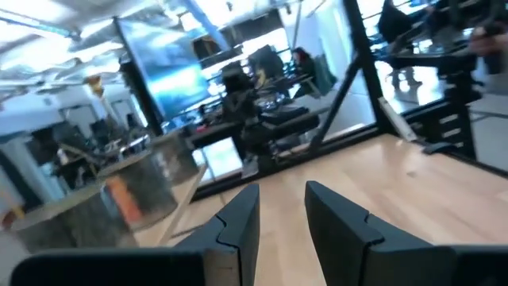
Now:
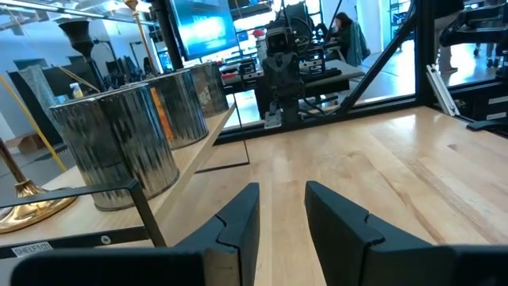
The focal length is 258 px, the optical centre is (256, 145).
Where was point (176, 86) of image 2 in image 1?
[141, 170]
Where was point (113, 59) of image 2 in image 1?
[96, 120]
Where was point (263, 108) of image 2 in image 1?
[241, 154]
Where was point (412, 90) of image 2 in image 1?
[372, 120]
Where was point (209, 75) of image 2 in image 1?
[176, 144]
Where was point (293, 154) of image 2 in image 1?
[270, 201]
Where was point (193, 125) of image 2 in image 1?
[161, 200]
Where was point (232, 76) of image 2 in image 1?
[208, 128]
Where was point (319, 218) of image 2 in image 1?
on the gripper
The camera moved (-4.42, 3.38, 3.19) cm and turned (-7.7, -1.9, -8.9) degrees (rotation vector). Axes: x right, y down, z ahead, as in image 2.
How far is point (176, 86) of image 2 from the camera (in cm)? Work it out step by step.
In image 1: (141, 170)
Lens distortion: small
Without the rotation = (141, 170) rotated by (7.7, 1.9, 8.9) degrees = (151, 118)
Disparity in y = 118 - 86 = 32 px
Pixels from centre = 118 - 145 = -27 px
Depth = (focal length * move down - pixels from centre * move ahead) / disparity = (258 * 3.38 - (-27) * 3.19) / 32 = (872.04 - (-86.13)) / 32 = 958.17 / 32 = 29.9 cm
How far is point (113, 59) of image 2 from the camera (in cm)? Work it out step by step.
In image 1: (96, 120)
Lens distortion: small
Without the rotation = (96, 120) rotated by (7.7, 1.9, 8.9) degrees = (112, 61)
Disparity in y = 61 - 59 = 2 px, too small to triangulate
Estimated depth ≈ 469.8 cm
